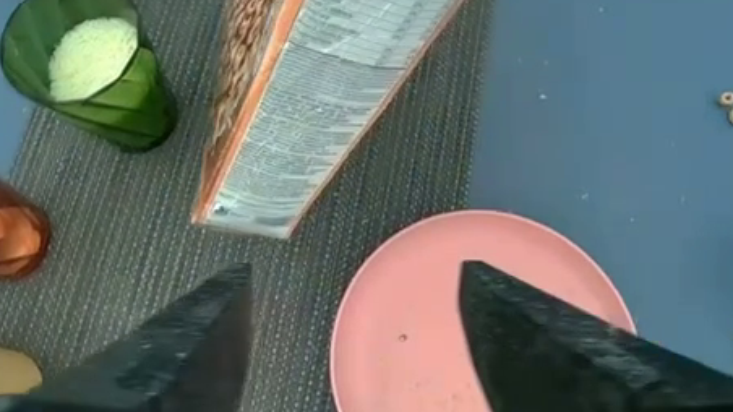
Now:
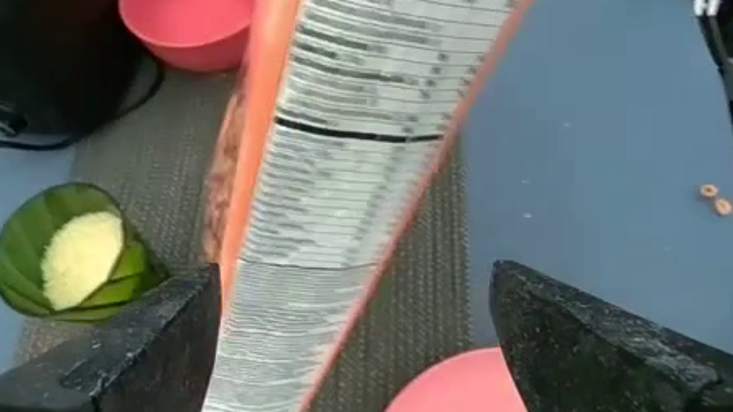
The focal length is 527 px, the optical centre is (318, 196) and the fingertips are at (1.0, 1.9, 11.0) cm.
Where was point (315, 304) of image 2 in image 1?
[342, 99]
